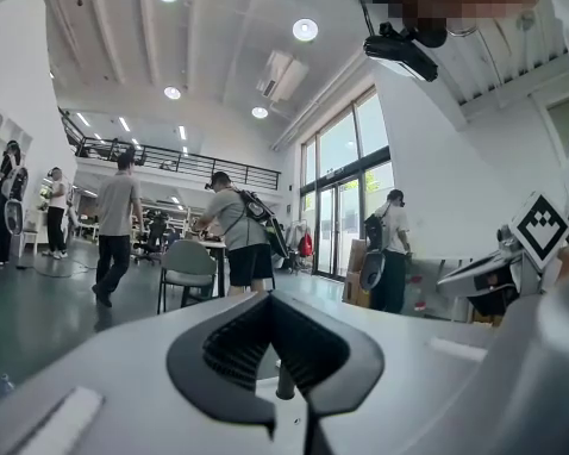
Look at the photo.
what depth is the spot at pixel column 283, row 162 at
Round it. 7.2 metres
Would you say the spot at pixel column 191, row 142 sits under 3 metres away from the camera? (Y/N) N
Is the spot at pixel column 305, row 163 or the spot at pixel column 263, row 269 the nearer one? The spot at pixel column 263, row 269
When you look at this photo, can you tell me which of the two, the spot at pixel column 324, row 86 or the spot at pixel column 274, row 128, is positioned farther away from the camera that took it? The spot at pixel column 274, row 128
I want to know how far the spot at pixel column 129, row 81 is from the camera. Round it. 4.1 metres
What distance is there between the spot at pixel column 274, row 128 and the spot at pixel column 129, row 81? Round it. 6.6 metres
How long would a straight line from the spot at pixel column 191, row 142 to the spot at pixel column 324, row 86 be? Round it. 5.8 metres
